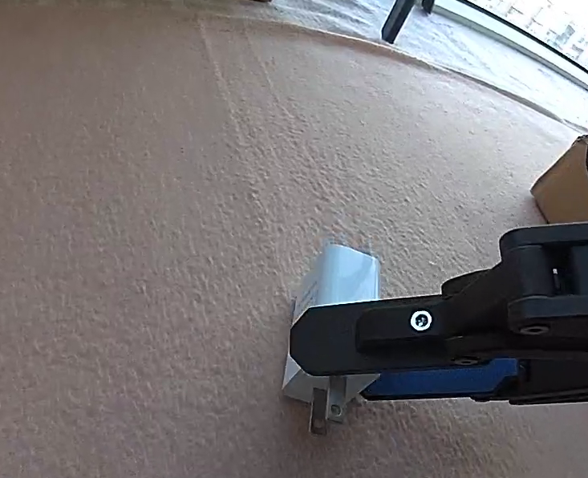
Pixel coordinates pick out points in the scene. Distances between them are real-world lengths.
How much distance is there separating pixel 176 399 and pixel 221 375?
0.019 m

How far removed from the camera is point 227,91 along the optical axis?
0.274 m

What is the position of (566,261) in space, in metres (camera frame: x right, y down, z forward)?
(0.052, 0.002, 0.085)

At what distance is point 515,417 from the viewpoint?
20.4cm

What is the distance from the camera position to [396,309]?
124 mm

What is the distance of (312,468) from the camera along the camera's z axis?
15.3 cm

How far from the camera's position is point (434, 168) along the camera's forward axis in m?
0.308

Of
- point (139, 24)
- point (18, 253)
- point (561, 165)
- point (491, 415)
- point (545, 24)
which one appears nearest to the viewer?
point (18, 253)

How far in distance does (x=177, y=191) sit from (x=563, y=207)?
26.5 cm

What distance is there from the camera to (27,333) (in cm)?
14.6

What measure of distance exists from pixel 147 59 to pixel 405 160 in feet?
0.540

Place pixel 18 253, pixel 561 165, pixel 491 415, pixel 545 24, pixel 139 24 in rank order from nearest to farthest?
pixel 18 253
pixel 491 415
pixel 139 24
pixel 561 165
pixel 545 24

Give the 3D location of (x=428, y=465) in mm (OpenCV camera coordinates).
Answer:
(53, 85, 171)

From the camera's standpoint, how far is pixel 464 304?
107 millimetres

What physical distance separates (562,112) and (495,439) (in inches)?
20.82

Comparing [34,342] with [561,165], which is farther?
[561,165]

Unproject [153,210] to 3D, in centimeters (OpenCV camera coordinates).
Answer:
(-5.7, -1.3, 19.9)

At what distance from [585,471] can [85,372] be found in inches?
9.42

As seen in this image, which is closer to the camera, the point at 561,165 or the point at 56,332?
the point at 56,332

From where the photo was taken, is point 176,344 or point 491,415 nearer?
point 176,344

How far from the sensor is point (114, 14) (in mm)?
297

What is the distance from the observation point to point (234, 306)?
0.602 feet

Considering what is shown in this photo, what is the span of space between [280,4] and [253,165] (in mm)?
236
